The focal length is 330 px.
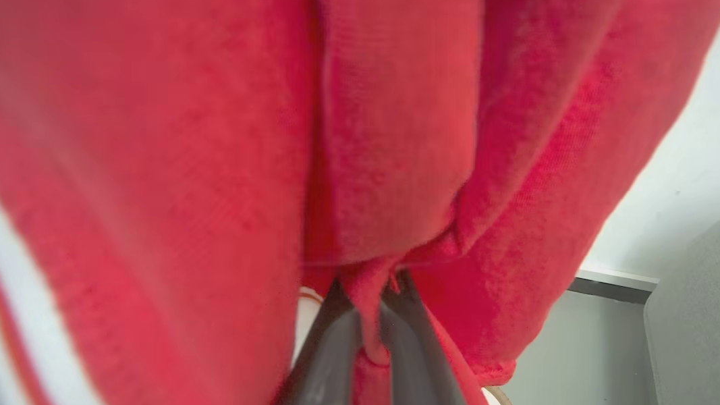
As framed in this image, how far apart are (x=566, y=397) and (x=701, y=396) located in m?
0.212

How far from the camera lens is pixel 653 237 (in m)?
0.503

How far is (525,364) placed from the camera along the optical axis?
50.6 centimetres

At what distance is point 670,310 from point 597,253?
19.4 cm

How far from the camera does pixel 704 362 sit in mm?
281

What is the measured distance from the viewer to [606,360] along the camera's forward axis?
0.483 metres

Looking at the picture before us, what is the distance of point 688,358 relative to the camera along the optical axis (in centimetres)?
30.8

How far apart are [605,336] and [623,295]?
102 millimetres

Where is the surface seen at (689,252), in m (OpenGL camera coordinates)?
(0.429, -0.061, -0.378)

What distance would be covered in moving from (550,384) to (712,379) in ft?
0.808

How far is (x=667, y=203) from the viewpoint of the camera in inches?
18.57

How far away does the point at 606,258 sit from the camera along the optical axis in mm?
556

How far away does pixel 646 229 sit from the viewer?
1.651 feet

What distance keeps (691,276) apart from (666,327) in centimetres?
7.6

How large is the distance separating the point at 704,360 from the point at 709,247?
5.51 inches

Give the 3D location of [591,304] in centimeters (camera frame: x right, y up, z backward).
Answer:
(44.5, -19.4, -57.3)

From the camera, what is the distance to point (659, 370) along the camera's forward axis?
14.11 inches

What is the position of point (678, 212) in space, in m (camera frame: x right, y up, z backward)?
(0.504, -0.011, -0.469)
